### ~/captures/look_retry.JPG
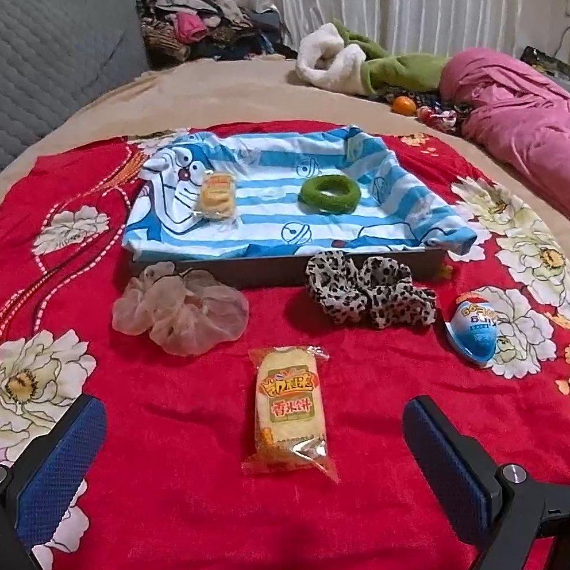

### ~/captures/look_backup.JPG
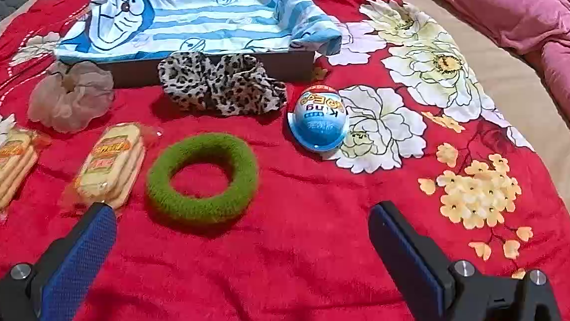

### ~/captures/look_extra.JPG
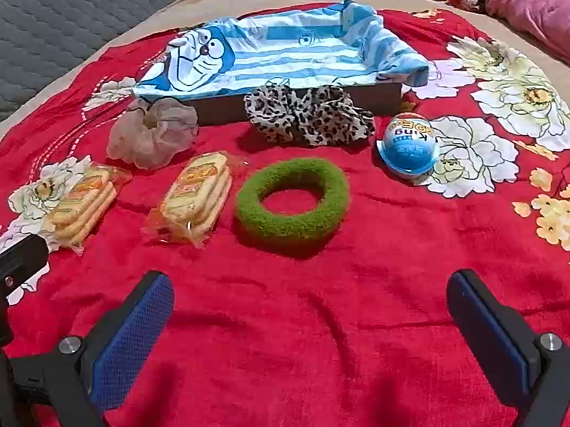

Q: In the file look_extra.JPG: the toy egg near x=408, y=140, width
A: roughly 0.050 meters
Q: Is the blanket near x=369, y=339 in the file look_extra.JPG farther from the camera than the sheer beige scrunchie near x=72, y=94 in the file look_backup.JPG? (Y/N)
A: N
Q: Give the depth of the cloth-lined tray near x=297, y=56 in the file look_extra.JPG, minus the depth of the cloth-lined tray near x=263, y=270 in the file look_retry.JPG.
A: 0.154 meters
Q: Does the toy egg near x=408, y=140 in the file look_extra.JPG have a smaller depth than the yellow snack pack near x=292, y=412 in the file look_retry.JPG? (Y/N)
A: N
